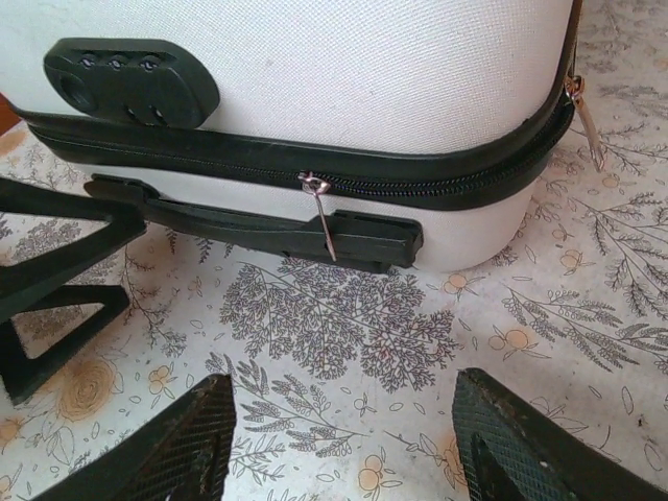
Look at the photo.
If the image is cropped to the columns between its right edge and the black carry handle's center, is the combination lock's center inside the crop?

no

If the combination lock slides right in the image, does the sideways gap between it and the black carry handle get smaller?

yes

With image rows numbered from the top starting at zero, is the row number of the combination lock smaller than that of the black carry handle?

yes

